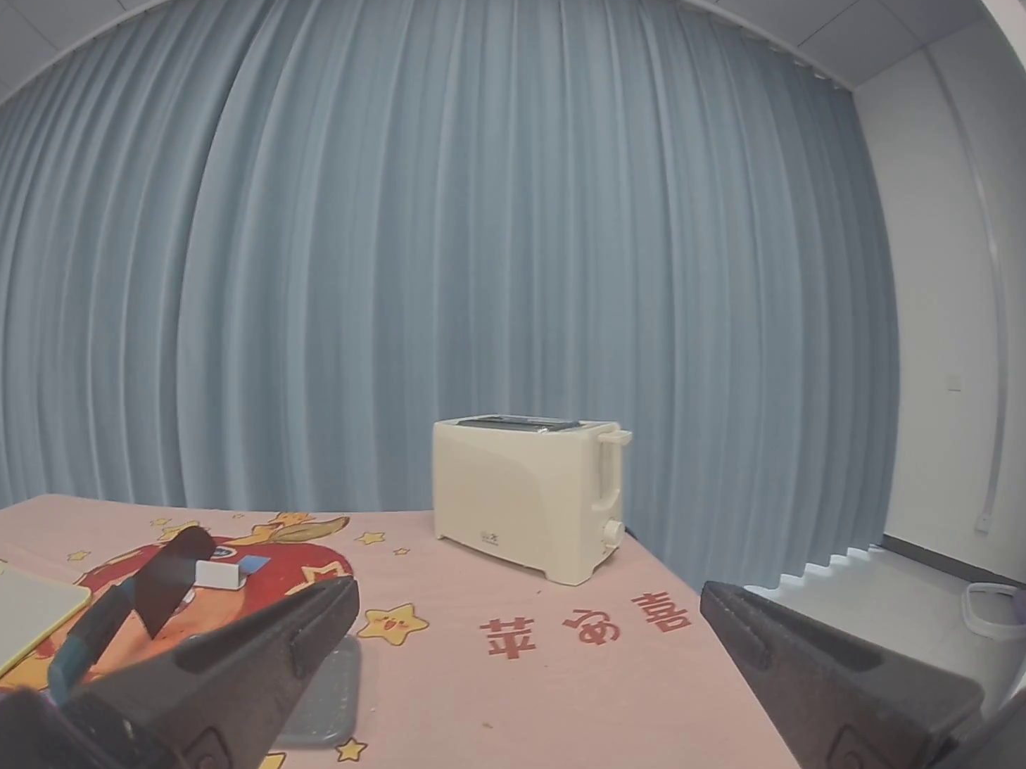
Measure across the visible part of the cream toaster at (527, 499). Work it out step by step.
True size ≈ 23.1 cm
Edge pixels: (433, 493), (621, 505)
Size in the image = sqrt((621 - 433)^2 + (505 - 493)^2) = 188 px
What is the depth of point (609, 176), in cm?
106.5
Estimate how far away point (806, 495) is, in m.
1.362
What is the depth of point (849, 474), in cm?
142.6
